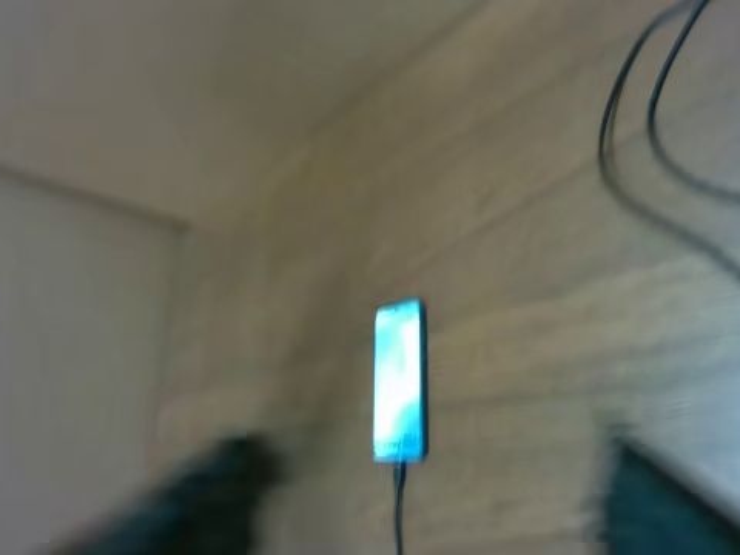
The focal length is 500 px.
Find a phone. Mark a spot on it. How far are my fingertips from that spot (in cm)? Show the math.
Where the fingertips would meet: pixel (438, 459), depth ≈ 9.5 cm
Phone: pixel (398, 378), depth ≈ 52.2 cm
Forward = object depth - fingertip depth = 52.2 - 9.5 = 42.7 cm
Right of the fingertips ≈ -4.3 cm
Down from the fingertips ≈ 7.3 cm
Straight-line distance = √(forward² + right² + down²) = √(42.7² + (-4.3)² + 7.3²) = 43.5 cm
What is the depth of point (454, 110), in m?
0.573
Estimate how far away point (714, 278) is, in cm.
34.3
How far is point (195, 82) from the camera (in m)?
0.700
